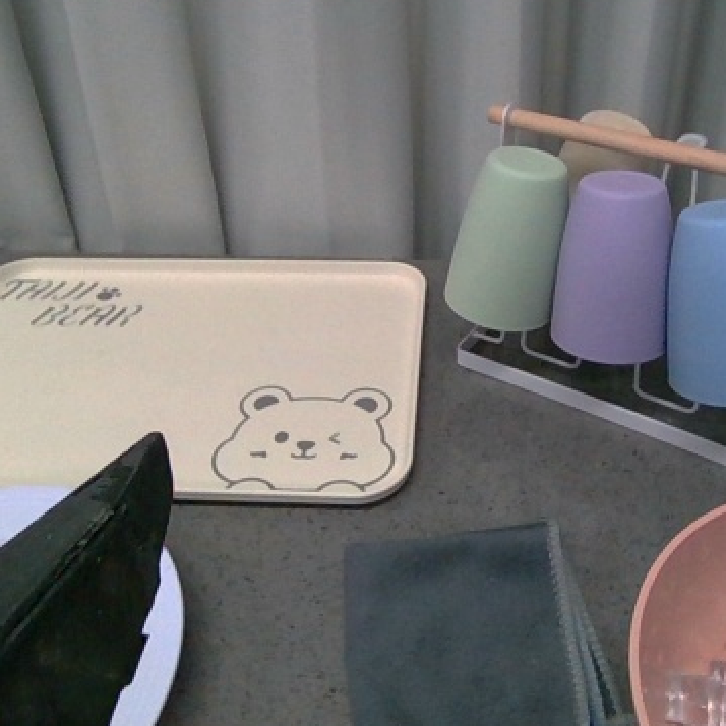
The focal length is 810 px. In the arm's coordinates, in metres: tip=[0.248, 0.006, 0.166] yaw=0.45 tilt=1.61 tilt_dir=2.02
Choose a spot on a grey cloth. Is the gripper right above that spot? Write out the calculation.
Grey cloth: at (472, 649)
Where the gripper would land: below the picture
Offset right in the picture ≈ 0.008 m
Offset up in the picture ≈ 0.182 m
Picture right, in the arm's axes = (cos(yaw), sin(yaw)) = (cos(0.45), sin(0.45)) = (0.900, 0.435)
Picture up, in the arm's axes = (-sin(yaw), cos(yaw)) = (-0.435, 0.900)
Move = offset right × picture right + offset up × picture up = 0.008 × (0.900, 0.435) + 0.182 × (-0.435, 0.900) = (-0.072, 0.167) m
Goal = tip + move = (0.248, 0.006) + (-0.072, 0.167) = (0.176, 0.173) m
Length of the move = √((-0.072)² + 0.167²) = 0.182 m
Lined up (within 0.02 m)? 0.182 ≥ 0.02, so no
